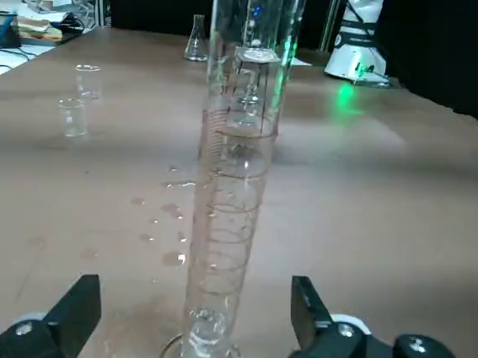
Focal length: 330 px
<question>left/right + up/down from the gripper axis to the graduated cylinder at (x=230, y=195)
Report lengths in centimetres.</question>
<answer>right: 1.5 centimetres and up: 4.3 centimetres</answer>
